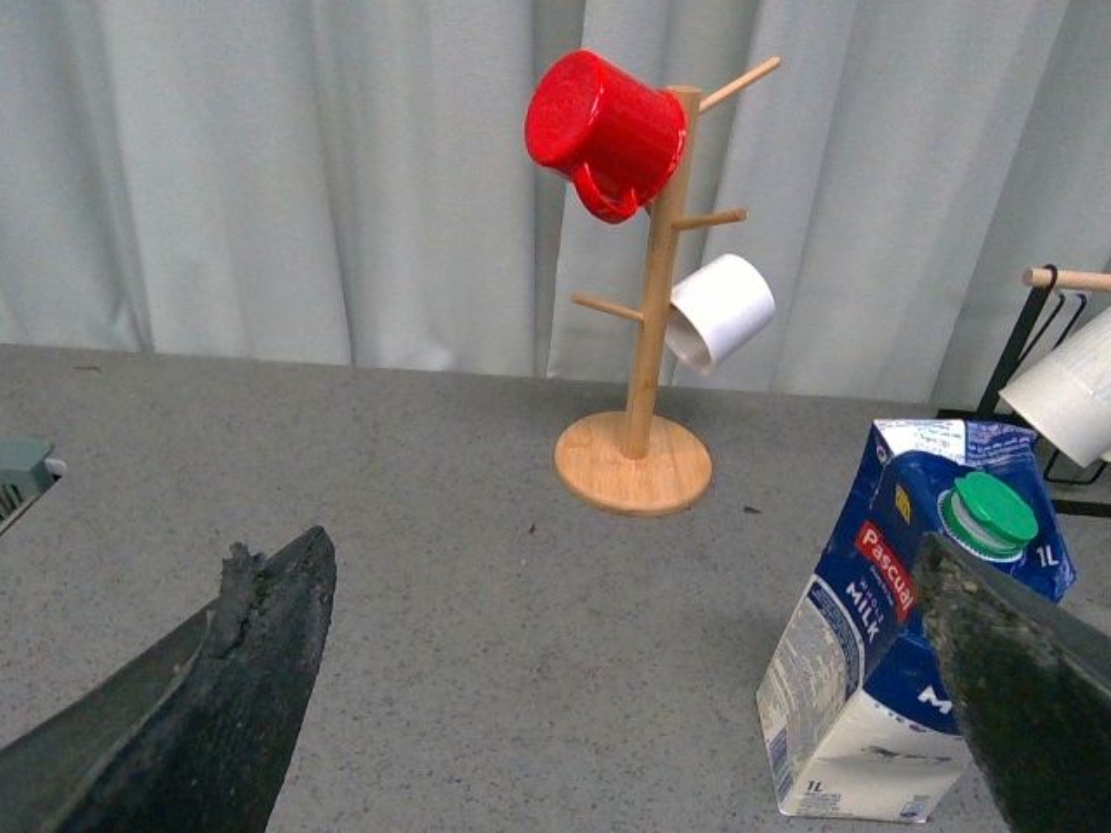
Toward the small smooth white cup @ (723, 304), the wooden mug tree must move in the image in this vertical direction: up.
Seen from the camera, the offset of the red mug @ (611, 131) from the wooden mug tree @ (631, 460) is 31 millimeters left, 189 millimeters up and 192 millimeters back.
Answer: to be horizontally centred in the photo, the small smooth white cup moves left.
